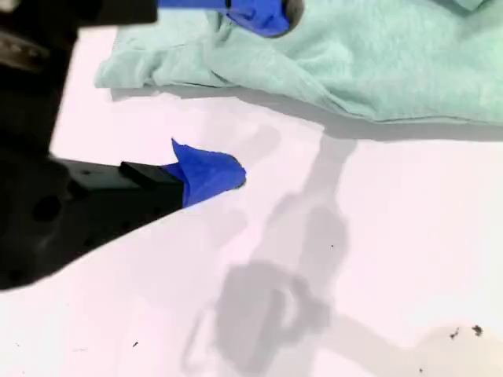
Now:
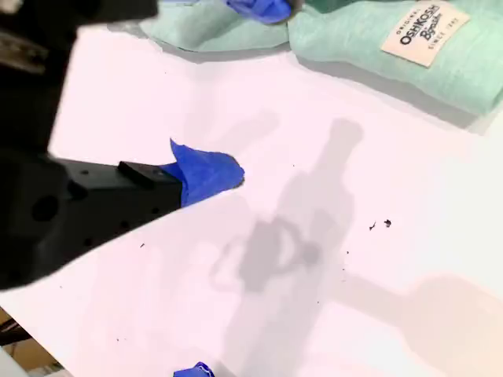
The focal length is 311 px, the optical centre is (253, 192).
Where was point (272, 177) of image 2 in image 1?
[297, 271]
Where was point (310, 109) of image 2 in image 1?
[342, 190]
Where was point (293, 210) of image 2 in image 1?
[327, 316]
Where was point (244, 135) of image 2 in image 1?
[261, 218]
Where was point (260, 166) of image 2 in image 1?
[281, 257]
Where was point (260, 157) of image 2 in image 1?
[281, 246]
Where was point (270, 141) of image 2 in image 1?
[294, 227]
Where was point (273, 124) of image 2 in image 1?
[297, 206]
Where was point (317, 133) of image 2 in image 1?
[354, 218]
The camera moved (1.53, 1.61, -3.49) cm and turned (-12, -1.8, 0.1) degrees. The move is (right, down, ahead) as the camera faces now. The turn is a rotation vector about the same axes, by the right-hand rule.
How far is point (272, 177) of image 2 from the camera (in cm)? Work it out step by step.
In image 1: (297, 271)
Lens distortion: small
Corrected for the turn = (297, 271) rotated by (12, 1.8, -0.1) degrees = (306, 204)
Disparity in x = 306 - 272 = 34 px
Pixels from centre = 306 - 253 = 53 px
Depth = (focal length * move right - pixels from centre * move ahead) / disparity = (311 * 1.53 - 53 * (-3.49)) / 34 = (475.83 - (-184.97)) / 34 = 660.8 / 34 = 19.4 cm
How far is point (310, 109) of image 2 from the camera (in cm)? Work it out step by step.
In image 1: (342, 190)
Lens distortion: small
Corrected for the turn = (342, 190) rotated by (12, 1.8, -0.1) degrees = (355, 123)
Disparity in x = 355 - 310 = 45 px
Pixels from centre = 355 - 253 = 102 px
Depth = (focal length * move right - pixels from centre * move ahead) / disparity = (311 * 1.53 - 102 * (-3.49)) / 45 = (475.83 - (-355.98)) / 45 = 831.81 / 45 = 18.5 cm
